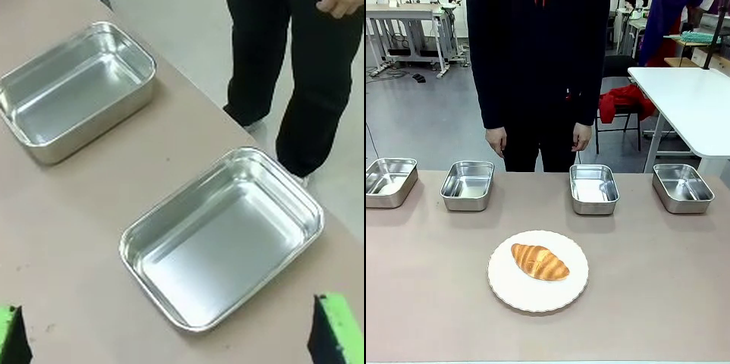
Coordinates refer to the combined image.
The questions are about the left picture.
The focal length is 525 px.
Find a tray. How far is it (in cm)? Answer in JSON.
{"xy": [224, 236], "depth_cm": 55.3}
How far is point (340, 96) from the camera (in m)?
1.194
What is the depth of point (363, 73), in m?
1.745
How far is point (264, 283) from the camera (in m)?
0.484
